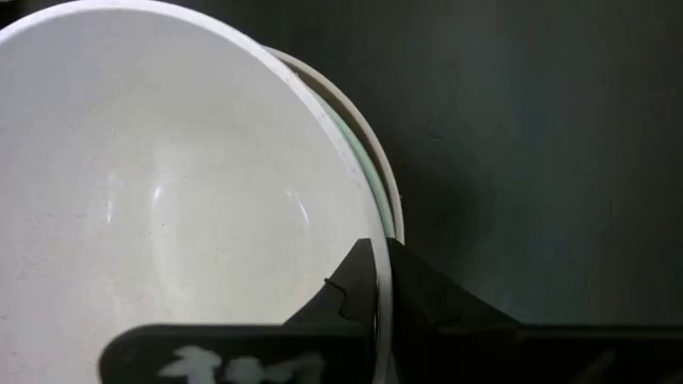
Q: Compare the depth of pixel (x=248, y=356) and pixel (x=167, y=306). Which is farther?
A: Pixel (x=167, y=306) is further away.
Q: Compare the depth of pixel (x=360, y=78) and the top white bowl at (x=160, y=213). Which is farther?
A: Pixel (x=360, y=78) is further away.
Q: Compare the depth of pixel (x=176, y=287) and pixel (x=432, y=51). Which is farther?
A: Pixel (x=432, y=51) is further away.
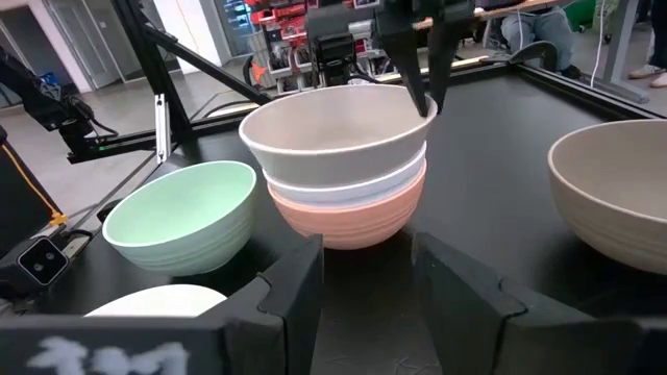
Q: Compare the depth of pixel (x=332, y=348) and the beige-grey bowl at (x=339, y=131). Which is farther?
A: The beige-grey bowl at (x=339, y=131) is further away.
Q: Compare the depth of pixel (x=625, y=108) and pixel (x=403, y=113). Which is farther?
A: Pixel (x=625, y=108) is further away.
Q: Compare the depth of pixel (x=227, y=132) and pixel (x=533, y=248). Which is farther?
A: Pixel (x=227, y=132) is further away.
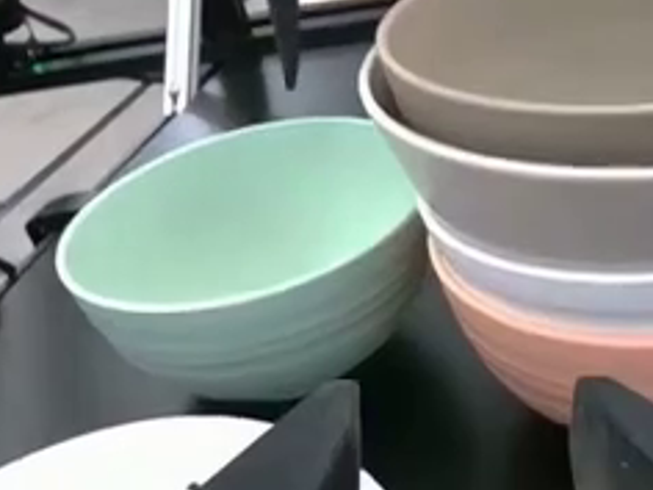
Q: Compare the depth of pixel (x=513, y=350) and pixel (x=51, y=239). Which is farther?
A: Pixel (x=51, y=239) is further away.
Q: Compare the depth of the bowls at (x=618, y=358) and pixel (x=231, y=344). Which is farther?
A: Pixel (x=231, y=344) is further away.
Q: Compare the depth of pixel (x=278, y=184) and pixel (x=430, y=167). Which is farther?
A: Pixel (x=278, y=184) is further away.
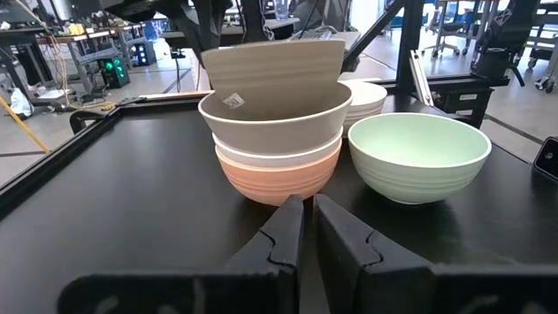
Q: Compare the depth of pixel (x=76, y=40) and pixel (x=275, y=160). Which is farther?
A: Pixel (x=76, y=40) is further away.
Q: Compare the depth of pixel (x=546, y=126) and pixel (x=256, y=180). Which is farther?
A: Pixel (x=546, y=126) is further away.
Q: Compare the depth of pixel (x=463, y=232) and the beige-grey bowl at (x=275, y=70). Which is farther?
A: Pixel (x=463, y=232) is further away.
